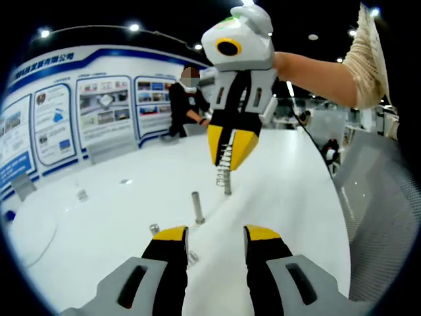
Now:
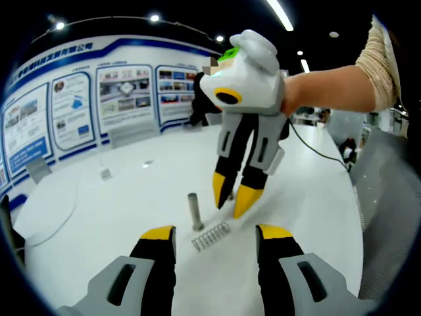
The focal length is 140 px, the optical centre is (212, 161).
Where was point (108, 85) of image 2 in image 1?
[88, 98]
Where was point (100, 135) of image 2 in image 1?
[81, 149]
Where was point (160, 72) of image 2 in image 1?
[139, 83]
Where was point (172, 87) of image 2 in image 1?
[151, 99]
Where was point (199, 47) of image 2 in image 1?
[177, 56]
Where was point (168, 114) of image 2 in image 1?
[147, 126]
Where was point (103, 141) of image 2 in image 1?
[84, 156]
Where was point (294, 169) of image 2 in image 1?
[274, 179]
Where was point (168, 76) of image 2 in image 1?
[146, 87]
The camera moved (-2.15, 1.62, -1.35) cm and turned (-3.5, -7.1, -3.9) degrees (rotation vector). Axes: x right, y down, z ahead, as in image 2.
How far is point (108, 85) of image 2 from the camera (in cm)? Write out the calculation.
In image 1: (88, 98)
Lens distortion: too large to triangulate
Depth ≈ 139.2 cm
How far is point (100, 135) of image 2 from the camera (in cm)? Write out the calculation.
In image 1: (81, 149)
Lens distortion: too large to triangulate
Depth ≈ 149.9 cm
